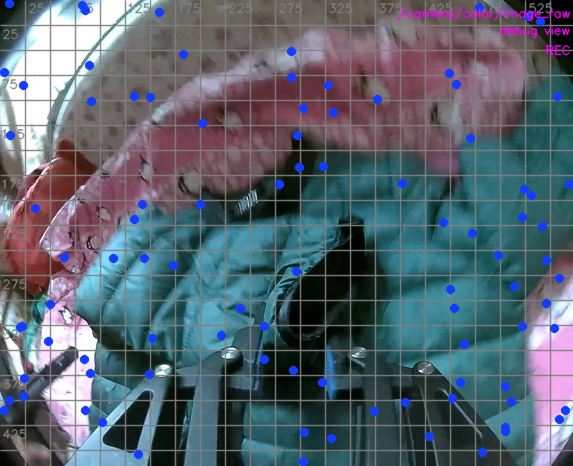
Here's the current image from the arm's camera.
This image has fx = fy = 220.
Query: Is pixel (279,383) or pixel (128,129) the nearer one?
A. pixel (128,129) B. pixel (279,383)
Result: B
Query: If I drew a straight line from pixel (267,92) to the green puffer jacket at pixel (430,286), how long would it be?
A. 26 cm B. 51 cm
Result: A
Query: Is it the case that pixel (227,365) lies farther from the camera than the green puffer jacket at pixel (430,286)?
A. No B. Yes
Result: A
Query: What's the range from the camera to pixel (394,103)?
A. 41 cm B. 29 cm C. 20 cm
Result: C
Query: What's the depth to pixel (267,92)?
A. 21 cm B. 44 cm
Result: A
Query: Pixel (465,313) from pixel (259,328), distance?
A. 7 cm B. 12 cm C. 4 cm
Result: B
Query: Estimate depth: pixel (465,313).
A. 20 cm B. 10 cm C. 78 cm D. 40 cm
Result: B
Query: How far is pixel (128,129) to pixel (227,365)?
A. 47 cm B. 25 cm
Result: A
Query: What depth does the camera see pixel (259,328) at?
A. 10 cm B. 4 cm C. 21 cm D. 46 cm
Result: A
